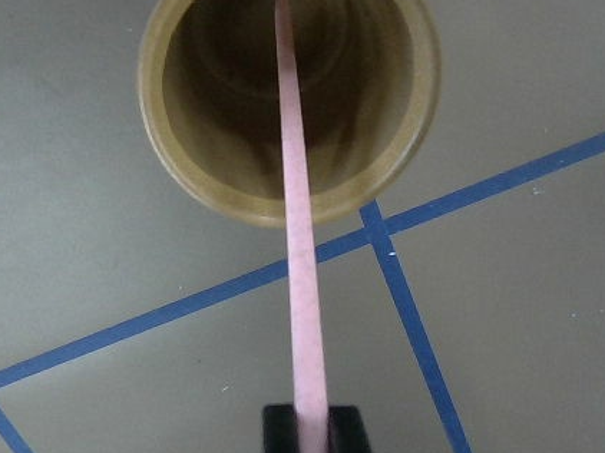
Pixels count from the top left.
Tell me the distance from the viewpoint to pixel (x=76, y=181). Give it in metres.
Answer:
0.318
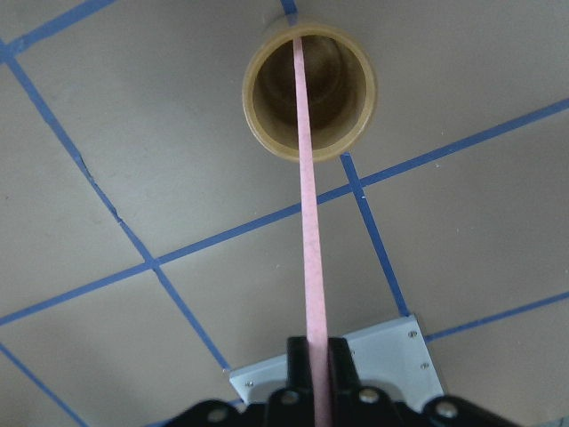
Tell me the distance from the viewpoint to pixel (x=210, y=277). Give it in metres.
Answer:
0.522
